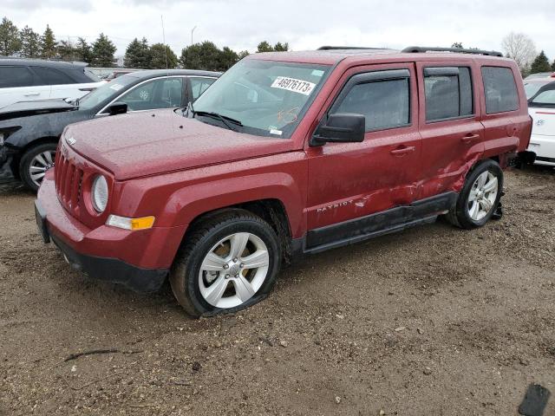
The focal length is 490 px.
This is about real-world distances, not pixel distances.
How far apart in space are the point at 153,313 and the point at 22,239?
1883 mm

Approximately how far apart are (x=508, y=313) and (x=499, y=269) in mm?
823

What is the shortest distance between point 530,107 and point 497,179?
3618mm

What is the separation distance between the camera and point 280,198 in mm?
3332

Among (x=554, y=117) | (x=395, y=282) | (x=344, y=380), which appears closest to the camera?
(x=344, y=380)

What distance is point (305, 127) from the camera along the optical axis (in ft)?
11.3

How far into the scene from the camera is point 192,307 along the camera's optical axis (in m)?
3.24

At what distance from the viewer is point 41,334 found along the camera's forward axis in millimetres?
3096

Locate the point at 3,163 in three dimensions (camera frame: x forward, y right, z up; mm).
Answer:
(5609, -3168, 515)

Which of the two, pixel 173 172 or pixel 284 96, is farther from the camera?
pixel 284 96

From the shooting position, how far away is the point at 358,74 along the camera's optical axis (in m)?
3.74

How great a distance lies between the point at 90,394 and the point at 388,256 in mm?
2893

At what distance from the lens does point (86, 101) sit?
652 cm

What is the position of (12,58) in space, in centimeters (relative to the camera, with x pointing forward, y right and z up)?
(902, -492, 278)

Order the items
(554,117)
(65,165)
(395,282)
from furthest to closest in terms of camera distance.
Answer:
(554,117) → (395,282) → (65,165)

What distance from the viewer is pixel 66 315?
3.31 metres

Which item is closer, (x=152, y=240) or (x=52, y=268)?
(x=152, y=240)

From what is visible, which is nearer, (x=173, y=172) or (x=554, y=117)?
(x=173, y=172)

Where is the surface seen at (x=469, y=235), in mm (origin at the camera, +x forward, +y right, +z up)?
(5160, 2039, -290)

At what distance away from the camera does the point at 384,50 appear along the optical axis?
450cm

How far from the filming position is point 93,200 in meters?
3.02

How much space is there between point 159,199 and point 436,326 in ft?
6.98

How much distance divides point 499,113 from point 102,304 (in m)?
4.16
